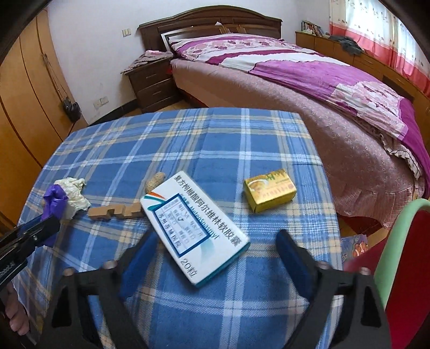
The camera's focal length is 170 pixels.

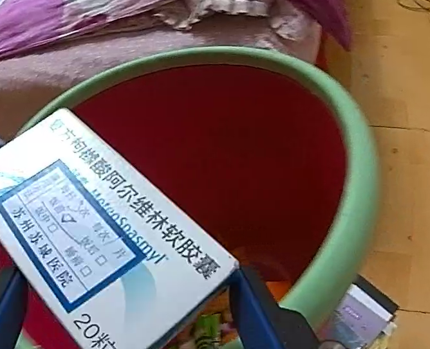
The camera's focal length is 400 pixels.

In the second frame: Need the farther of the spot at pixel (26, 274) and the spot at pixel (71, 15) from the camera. the spot at pixel (71, 15)
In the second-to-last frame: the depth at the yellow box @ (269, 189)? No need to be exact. 13 centimetres
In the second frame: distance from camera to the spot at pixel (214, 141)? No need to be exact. 33 centimetres
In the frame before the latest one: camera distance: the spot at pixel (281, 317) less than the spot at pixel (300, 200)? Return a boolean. true
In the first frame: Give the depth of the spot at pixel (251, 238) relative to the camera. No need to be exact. 13 centimetres
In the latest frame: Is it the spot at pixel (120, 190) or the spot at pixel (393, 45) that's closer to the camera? the spot at pixel (120, 190)
